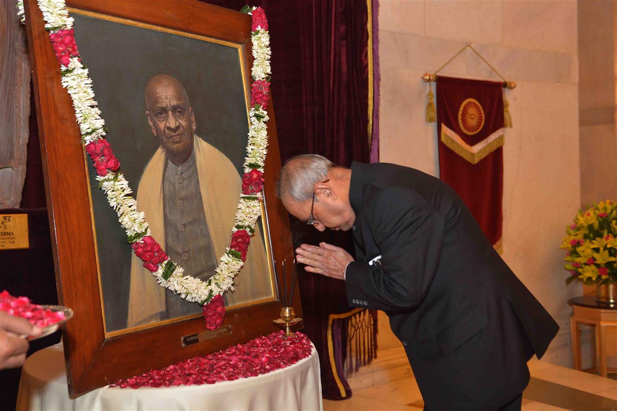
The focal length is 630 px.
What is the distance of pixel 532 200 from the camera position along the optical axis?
641 centimetres

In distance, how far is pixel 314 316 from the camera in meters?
4.70

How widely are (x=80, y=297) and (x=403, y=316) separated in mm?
1275

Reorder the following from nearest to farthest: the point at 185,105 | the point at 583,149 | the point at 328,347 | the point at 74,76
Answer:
the point at 74,76 < the point at 185,105 < the point at 328,347 < the point at 583,149

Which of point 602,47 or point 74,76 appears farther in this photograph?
point 602,47

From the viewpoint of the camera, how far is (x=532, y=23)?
640cm

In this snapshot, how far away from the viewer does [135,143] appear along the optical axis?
2.52 m

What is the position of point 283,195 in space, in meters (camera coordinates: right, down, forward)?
(-0.11, -0.04, 2.67)

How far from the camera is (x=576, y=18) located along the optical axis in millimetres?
6738

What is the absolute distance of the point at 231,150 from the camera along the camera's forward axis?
2920 mm

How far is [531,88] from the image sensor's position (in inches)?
252

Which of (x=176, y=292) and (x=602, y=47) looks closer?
(x=176, y=292)

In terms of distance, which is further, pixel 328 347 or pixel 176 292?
pixel 328 347

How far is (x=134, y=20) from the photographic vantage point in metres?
2.57

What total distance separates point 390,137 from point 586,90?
2.67 m

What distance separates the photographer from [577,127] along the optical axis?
6789 millimetres

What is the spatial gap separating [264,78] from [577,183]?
192 inches

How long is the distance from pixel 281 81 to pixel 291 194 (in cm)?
207

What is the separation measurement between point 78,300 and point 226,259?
0.72 m

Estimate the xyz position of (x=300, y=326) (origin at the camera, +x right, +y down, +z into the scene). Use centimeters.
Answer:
(-4, 60, 313)

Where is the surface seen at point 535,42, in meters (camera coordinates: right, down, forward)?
(2.34, -1.67, 6.44)

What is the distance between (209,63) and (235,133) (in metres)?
0.34

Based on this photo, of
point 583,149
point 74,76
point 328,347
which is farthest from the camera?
point 583,149
